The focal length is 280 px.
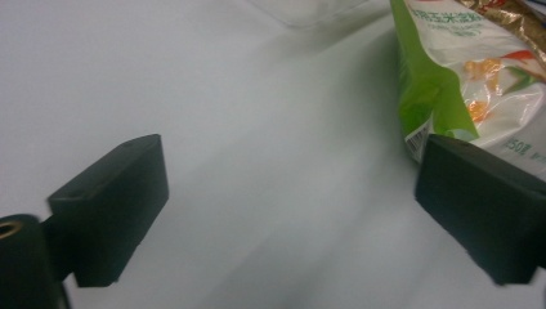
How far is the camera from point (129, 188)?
0.071 metres

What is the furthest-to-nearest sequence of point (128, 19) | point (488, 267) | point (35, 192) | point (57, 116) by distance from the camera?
point (128, 19) → point (57, 116) → point (35, 192) → point (488, 267)

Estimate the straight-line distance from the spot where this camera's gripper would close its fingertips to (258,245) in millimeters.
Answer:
60

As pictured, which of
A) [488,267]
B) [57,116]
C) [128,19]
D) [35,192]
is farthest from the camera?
[128,19]

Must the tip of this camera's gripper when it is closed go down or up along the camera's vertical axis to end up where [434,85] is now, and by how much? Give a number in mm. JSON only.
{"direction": "up", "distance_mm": 33}

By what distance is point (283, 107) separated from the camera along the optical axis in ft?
0.647

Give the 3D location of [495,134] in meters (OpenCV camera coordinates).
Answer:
(0.111, -0.010, 0.139)

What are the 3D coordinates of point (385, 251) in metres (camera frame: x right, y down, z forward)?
(0.057, 0.049, 0.140)

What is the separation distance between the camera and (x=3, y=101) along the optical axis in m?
0.194

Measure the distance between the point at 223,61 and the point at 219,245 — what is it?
0.149 metres

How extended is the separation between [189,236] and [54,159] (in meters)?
0.100

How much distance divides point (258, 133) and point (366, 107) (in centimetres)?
8.1

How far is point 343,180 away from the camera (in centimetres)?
16.3

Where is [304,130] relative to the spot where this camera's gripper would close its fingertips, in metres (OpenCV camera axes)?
(0.016, -0.011, 0.077)

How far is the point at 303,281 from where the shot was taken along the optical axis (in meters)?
0.131

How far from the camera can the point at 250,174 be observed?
164mm

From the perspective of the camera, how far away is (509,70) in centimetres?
15.1

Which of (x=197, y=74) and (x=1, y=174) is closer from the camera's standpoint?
(x=1, y=174)

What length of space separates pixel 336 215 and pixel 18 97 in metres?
0.231

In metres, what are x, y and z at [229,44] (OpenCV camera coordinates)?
(-0.037, -0.095, 0.239)

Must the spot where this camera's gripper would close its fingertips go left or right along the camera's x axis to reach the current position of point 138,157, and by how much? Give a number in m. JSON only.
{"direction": "left", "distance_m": 0.041}

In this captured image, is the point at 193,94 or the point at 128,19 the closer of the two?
the point at 193,94

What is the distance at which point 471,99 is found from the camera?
0.146 m

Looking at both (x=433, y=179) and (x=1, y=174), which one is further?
(x=1, y=174)

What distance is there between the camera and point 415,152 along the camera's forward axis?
16.6cm

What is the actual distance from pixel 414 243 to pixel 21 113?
0.257 meters

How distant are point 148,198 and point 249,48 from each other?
0.616 ft
